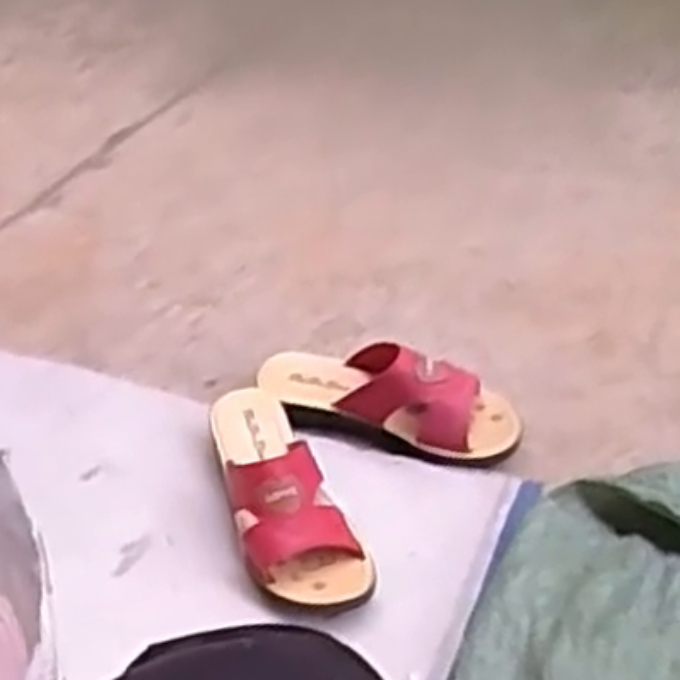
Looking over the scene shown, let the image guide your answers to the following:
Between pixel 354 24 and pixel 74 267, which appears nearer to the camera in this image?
pixel 74 267

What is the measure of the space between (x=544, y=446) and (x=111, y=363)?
41.3 centimetres

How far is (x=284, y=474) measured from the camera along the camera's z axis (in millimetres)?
909

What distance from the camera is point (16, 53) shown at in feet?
5.20

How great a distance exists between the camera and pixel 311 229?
127.1cm

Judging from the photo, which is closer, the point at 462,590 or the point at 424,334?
the point at 462,590

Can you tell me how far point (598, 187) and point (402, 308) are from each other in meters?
0.27

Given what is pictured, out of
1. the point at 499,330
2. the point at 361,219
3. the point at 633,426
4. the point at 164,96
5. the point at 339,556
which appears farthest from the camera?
the point at 164,96

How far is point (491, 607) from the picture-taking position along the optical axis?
886mm

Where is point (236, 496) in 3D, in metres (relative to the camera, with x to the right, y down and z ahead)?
(-0.081, 0.123, 0.927)

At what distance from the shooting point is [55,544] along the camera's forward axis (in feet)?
3.19

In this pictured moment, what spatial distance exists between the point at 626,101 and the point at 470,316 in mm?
405

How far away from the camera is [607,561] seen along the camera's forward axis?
36.13 inches

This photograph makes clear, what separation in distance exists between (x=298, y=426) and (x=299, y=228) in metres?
0.30

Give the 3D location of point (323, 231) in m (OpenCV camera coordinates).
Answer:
(-0.017, -0.115, 1.263)

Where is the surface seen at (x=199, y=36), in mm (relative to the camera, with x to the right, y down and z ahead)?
(-196, -421, 1642)

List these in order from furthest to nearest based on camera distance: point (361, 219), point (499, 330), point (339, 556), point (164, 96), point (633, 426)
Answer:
point (164, 96) → point (361, 219) → point (499, 330) → point (633, 426) → point (339, 556)

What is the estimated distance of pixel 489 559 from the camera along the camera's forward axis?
0.94 metres

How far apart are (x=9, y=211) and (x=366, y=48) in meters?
0.53

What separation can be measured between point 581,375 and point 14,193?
69.6 cm

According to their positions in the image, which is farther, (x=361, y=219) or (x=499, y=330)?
(x=361, y=219)

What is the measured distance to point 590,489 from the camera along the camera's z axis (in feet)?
3.13

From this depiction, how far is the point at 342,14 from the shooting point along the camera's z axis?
167.1 cm
